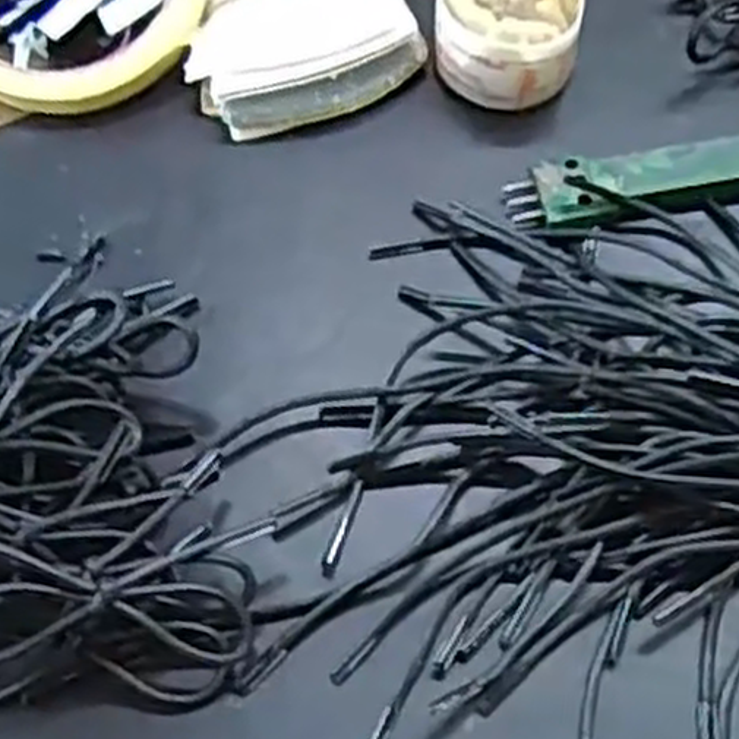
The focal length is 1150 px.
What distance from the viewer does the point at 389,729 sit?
27.1 cm

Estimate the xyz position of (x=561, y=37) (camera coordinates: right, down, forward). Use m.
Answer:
(0.057, -0.097, 0.351)

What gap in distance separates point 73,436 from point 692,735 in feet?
0.559

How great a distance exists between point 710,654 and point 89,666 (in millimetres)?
152

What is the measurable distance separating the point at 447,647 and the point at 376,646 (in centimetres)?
1.8

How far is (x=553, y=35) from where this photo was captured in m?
0.350

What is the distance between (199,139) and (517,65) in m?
0.101

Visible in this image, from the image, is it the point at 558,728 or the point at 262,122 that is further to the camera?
the point at 262,122

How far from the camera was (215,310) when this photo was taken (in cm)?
33.5

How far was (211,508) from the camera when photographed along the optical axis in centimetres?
30.1

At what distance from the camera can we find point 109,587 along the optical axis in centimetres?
26.6

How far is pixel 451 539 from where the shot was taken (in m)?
0.294

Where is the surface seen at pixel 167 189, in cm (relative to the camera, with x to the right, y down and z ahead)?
(-6.2, -5.5, 36.1)

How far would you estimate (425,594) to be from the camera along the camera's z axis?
288 millimetres

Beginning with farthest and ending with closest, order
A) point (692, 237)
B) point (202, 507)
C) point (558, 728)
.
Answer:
point (692, 237), point (202, 507), point (558, 728)

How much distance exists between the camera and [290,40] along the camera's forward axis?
37.0 cm

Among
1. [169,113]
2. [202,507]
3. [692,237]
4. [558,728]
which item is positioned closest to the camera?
[558,728]

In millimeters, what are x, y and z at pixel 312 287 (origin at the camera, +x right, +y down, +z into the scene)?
(-17, -24, 340)

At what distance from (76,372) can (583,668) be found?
5.86 inches

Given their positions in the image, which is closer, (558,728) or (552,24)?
(558,728)

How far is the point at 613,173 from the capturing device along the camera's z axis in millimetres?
346

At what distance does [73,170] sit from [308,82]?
0.078 meters

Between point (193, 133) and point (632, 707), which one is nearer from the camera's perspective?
point (632, 707)
